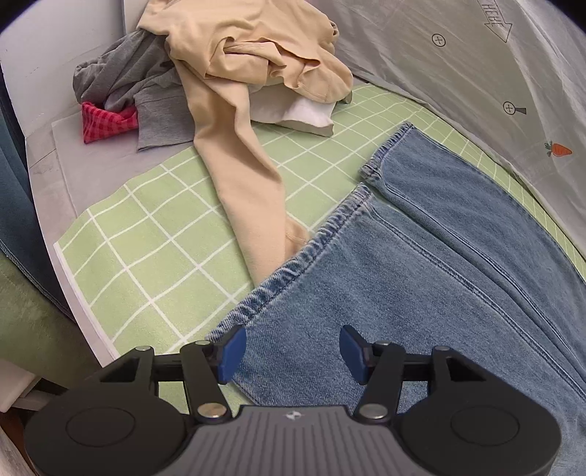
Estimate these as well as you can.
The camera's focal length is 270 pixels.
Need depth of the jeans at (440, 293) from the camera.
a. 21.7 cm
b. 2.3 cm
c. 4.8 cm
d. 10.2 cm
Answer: a.
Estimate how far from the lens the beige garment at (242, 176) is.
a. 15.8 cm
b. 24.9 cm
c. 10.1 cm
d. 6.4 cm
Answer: b.
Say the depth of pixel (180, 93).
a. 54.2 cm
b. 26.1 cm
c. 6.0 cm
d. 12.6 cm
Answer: b.
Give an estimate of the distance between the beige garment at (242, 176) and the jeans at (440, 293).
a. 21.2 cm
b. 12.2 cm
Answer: a.
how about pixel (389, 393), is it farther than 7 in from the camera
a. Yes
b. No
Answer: b.
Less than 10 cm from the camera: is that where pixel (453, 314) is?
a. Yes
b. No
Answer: b.
